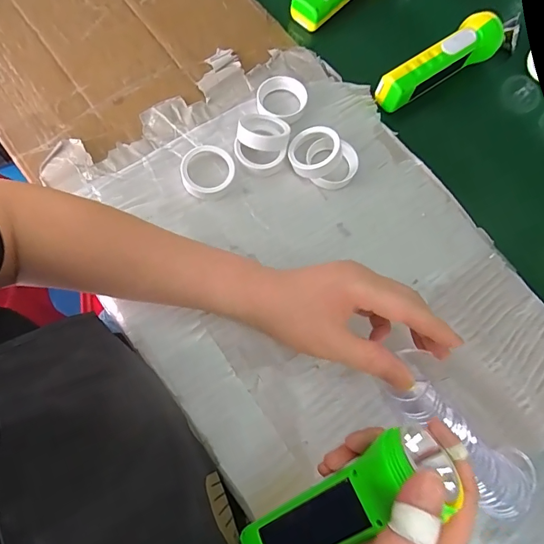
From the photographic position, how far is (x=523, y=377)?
14.59 inches

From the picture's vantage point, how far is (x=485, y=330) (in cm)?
38.0

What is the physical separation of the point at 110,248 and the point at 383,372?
208mm

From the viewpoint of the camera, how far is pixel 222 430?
34.5 cm

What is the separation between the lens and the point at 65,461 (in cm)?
17.5

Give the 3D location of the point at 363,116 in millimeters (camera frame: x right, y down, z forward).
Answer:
(96, -163, 439)

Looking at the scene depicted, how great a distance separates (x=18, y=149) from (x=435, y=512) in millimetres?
449

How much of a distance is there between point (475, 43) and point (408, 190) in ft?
0.559

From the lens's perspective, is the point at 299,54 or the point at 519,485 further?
the point at 299,54

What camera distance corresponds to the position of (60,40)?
1.448 feet

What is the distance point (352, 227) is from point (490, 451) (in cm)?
22.4

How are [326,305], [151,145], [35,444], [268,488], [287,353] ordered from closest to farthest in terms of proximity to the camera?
[35,444] < [326,305] < [268,488] < [287,353] < [151,145]

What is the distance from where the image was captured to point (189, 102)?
1.429 ft

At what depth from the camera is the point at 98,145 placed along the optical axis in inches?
16.08

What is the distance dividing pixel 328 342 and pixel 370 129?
0.260 metres

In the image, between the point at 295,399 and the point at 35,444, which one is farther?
the point at 295,399

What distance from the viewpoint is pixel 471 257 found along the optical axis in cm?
40.0

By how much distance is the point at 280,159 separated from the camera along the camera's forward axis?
40.8 cm

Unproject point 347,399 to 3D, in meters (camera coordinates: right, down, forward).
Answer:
(0.065, 0.110, 0.361)

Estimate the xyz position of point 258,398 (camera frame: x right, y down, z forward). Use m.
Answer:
(-0.012, 0.106, 0.352)

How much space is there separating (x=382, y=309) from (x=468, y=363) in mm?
148

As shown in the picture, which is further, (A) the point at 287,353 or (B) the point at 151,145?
(B) the point at 151,145

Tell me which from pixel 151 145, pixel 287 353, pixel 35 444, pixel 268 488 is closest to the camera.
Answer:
pixel 35 444
